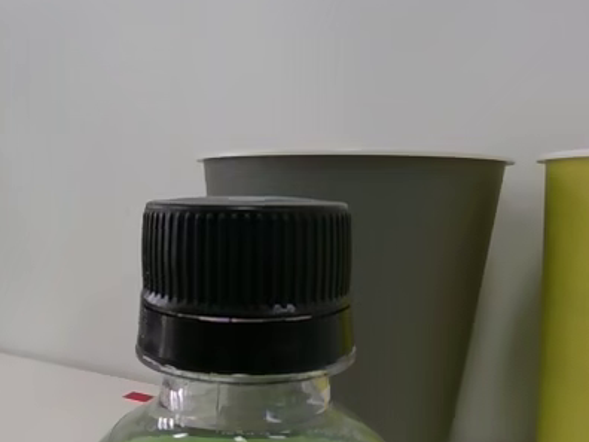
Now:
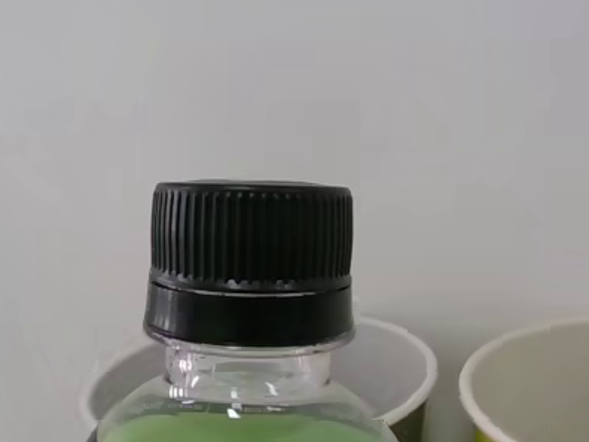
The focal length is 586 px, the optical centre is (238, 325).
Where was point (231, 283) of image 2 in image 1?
moved
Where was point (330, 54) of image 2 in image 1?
out of view
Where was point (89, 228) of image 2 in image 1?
[205, 72]
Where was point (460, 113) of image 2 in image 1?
out of view
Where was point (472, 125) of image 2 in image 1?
out of view
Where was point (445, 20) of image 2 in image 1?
out of view
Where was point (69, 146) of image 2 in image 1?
out of view
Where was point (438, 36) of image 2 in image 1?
out of view
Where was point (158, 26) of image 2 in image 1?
out of view
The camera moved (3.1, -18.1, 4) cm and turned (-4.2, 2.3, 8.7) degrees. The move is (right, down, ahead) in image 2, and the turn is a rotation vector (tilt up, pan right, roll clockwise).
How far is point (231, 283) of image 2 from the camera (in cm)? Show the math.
In image 1: it moved, so can't triangulate
Depth by eye ≈ 9.3 cm
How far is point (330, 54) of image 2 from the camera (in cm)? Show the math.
In image 1: out of view, so can't triangulate
Depth by eye ≈ 35.6 cm
